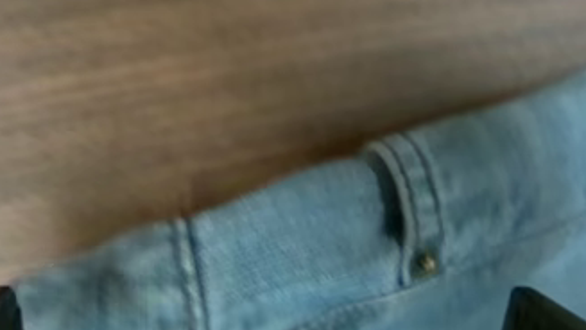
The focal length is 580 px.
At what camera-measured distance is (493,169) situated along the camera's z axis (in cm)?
16.1

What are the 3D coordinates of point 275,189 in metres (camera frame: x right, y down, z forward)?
(-0.004, 0.006, 0.142)

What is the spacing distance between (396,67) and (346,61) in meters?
0.017

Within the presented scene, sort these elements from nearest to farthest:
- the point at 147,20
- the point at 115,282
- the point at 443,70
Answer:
the point at 115,282 → the point at 147,20 → the point at 443,70

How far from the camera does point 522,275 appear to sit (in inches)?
6.91

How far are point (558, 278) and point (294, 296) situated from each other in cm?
9.2

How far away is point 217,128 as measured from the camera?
0.163m

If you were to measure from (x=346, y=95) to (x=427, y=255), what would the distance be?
0.173 feet

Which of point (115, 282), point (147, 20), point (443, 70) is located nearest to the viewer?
point (115, 282)

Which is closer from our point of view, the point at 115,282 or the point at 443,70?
the point at 115,282

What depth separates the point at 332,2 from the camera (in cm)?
17.2

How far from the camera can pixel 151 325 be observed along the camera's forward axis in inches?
5.24

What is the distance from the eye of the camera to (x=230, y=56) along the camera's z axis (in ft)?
0.534

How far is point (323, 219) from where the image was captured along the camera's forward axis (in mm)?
143

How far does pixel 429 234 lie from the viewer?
0.497 feet

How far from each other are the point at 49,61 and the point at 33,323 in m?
0.064

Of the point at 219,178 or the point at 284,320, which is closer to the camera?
the point at 284,320

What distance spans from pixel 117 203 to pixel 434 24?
0.112m

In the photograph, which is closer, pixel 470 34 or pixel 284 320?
pixel 284 320

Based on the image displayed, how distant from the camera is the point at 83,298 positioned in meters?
0.132

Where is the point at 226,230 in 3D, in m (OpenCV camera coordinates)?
(-0.015, 0.015, 0.136)

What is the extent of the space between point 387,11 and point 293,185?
0.231 feet

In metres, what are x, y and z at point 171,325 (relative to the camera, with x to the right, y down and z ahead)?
(-0.028, 0.036, 0.134)
